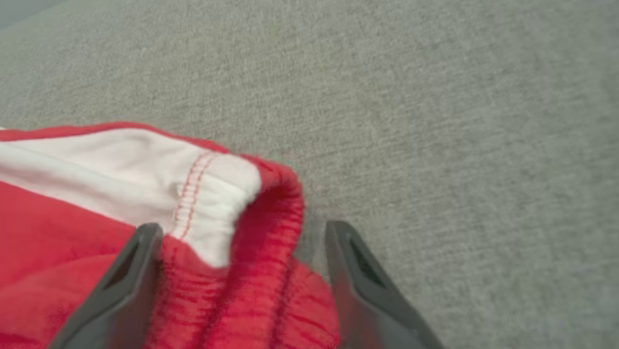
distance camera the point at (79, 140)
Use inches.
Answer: Approximately 5.1 inches.
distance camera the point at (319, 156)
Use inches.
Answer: Approximately 4.7 inches.
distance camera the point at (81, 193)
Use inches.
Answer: Approximately 4.8 inches.
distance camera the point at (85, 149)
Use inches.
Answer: Approximately 5.1 inches.
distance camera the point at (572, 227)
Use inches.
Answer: Approximately 3.8 inches.
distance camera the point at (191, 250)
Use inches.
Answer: Approximately 3.6 inches.
